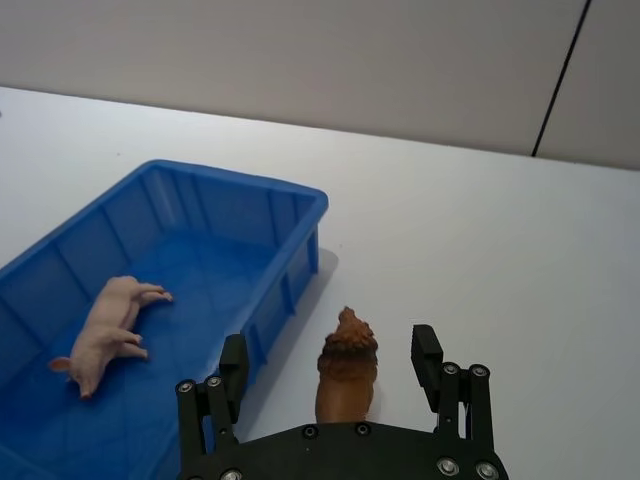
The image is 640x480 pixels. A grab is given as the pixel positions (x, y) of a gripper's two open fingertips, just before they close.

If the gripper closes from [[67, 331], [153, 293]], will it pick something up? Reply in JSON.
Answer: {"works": false, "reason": "finger_hits_object"}

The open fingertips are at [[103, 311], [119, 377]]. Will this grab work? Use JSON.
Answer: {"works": false, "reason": "finger_hits_object"}

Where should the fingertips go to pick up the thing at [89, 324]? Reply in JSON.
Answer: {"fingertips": [[43, 386], [161, 349]]}

